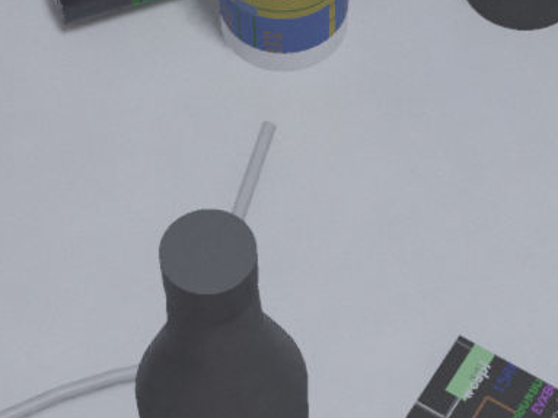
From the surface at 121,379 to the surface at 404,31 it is 23 cm.
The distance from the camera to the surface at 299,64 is 88 cm.
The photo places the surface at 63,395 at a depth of 79 cm.
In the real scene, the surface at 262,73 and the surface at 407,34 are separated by 7 cm, point to point.
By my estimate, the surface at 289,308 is 82 cm from the camera.
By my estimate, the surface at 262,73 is 88 cm from the camera.
